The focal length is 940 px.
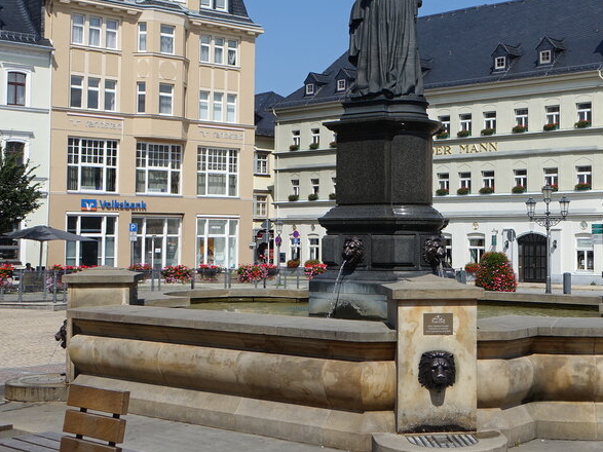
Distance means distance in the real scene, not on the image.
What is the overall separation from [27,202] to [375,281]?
31.8 meters

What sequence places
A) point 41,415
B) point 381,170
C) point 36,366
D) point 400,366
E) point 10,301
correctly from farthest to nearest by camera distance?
point 10,301, point 36,366, point 381,170, point 41,415, point 400,366

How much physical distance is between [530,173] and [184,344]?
44.9m

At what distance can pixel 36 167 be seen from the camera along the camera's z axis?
43847mm

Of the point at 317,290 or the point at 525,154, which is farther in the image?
the point at 525,154

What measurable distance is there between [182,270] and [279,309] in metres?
22.9

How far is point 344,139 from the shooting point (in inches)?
443

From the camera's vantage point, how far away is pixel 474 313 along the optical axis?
7.22 meters

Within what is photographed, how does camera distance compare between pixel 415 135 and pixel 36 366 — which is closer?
pixel 415 135

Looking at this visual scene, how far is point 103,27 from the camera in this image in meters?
48.3

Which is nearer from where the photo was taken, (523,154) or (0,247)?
(0,247)

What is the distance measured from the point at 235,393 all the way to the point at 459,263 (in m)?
47.0

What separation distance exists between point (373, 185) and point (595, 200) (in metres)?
40.9

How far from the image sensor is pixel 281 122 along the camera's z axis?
6354 centimetres

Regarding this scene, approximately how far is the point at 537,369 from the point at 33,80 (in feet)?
138

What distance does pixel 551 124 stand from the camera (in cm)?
5074

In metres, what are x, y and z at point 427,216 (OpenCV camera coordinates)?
(1.45, -0.11, 10.77)

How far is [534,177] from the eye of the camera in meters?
51.1

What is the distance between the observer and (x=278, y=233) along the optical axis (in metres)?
63.0

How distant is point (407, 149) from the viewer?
10937 millimetres

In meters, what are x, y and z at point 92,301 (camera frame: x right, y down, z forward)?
(-2.12, 0.77, 10.13)

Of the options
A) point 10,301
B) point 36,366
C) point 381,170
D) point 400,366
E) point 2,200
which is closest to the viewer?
point 400,366

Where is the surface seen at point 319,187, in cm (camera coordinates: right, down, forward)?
(123, -248, 6080)
